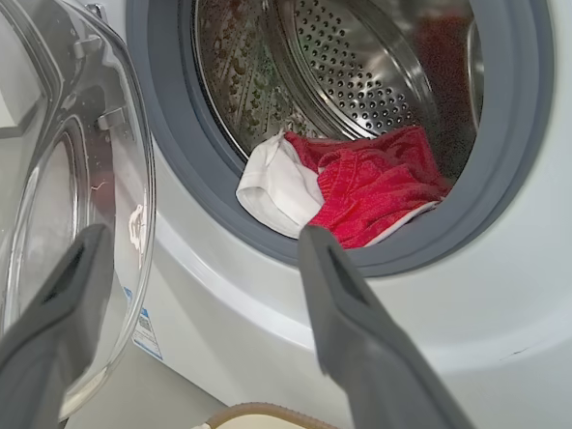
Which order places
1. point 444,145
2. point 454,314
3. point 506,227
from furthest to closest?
point 444,145 → point 454,314 → point 506,227

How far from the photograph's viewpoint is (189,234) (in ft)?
1.63

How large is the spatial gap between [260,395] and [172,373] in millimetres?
185

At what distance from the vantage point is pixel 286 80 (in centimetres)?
67.3

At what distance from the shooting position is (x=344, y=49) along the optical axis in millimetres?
663

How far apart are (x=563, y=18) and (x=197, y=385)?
57.9 centimetres

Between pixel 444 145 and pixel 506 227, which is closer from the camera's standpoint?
pixel 506 227

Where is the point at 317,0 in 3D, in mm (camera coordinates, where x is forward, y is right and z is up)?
(634, 44, 288)

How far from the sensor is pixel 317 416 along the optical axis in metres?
0.51

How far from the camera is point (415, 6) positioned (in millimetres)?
590

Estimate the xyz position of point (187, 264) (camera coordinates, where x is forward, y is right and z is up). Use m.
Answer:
(0.504, -0.103, -0.053)

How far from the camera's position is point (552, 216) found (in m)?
0.30

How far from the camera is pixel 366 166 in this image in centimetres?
46.5

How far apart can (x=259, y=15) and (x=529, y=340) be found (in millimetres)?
485

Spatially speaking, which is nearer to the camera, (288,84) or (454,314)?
(454,314)

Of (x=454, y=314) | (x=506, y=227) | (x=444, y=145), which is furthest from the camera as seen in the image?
(x=444, y=145)

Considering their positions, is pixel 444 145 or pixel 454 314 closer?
pixel 454 314

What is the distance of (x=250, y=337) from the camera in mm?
504

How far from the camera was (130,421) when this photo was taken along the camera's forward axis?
627mm

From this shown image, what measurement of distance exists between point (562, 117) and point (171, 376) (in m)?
0.59

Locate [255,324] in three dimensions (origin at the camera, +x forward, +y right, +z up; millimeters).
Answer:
(486, -31, -107)

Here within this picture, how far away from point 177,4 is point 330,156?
210mm

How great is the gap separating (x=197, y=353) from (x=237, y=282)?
16.1 centimetres
